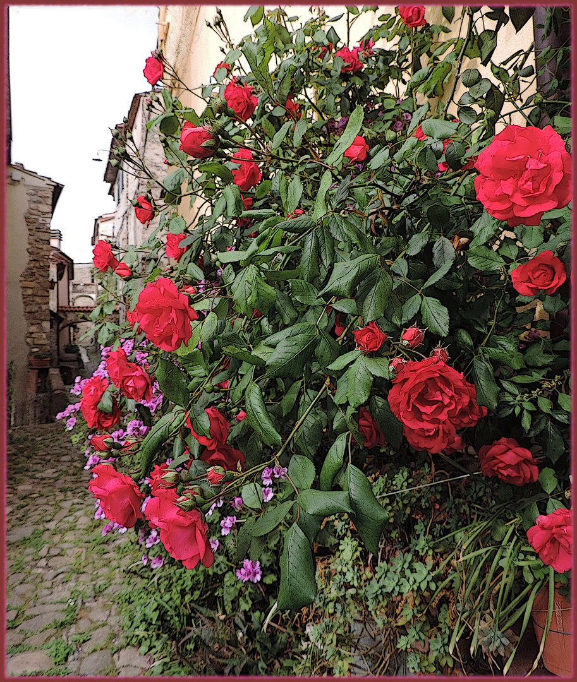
Compute the norm of the vector from the green leaf near <296, 571> to the red rose near <524, 175>.
=> 17 inches.
Is the green leaf near <296, 571> at a shallower depth than the spot at pixel <407, 202>?
=> Yes.
Range to the red rose near <524, 175>?
=> 22 inches.
What is the depth value of the spot at pixel <556, 275>?
=> 25 inches.
